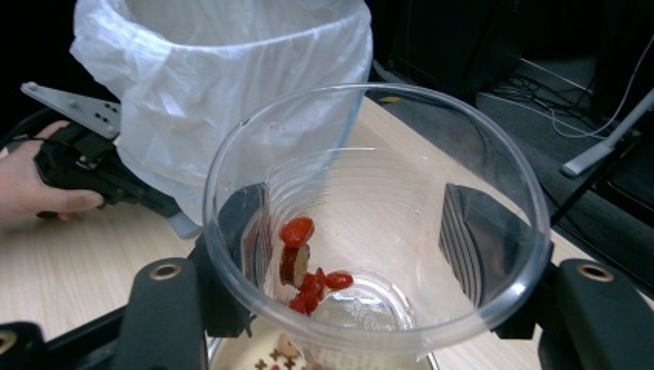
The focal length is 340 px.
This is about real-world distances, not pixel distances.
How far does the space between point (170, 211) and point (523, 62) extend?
2.32 metres

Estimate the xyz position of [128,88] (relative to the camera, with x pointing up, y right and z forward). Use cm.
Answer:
(7.1, -14.5, 24.5)

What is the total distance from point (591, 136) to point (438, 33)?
0.95 meters

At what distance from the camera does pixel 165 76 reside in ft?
0.73

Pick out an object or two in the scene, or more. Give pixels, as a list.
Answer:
- cup [370,224]

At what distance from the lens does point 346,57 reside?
289 mm

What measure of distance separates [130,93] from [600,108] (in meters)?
2.20

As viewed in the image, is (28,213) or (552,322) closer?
(552,322)

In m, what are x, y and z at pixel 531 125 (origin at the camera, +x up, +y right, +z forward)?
(0.310, 1.075, 1.748)

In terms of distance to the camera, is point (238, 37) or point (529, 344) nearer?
point (529, 344)

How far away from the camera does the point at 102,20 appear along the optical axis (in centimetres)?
24.0

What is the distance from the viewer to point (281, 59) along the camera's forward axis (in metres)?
0.24

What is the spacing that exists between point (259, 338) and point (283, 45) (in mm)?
205

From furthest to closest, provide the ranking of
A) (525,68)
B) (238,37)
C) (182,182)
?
(525,68) > (238,37) > (182,182)

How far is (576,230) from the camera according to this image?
1.32 meters

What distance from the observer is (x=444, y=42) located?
159.8 centimetres

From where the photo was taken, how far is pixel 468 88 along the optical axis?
171.5 centimetres

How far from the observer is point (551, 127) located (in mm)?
1758
